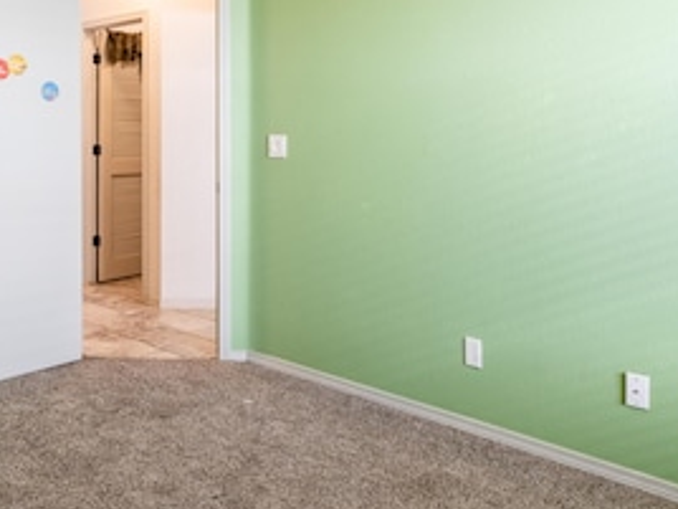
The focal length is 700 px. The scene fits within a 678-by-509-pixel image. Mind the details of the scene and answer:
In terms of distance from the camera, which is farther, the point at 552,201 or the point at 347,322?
the point at 347,322

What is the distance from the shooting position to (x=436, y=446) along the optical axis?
292 centimetres

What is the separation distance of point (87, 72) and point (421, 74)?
3378mm

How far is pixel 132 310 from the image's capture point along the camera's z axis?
4.82m

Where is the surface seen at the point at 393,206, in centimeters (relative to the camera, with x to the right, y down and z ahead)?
(22, -23, 317)

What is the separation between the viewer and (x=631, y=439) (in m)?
2.70

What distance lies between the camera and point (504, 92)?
110 inches

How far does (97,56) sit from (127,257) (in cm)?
168

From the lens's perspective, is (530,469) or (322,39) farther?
(322,39)

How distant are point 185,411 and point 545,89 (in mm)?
1986

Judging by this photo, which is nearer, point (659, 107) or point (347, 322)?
point (659, 107)

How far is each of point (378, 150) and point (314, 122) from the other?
0.39 metres

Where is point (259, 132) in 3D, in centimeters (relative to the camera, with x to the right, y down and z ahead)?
(-43, -65, 361)

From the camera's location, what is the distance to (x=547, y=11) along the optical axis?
2648 millimetres

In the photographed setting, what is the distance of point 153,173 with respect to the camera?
4876mm

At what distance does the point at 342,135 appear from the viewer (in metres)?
3.29

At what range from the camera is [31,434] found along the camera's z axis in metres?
2.79

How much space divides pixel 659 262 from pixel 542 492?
0.87 m

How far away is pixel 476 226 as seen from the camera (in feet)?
9.64

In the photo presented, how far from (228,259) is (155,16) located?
208cm

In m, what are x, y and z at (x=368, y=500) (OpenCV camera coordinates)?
(0.08, 0.80, 2.48)
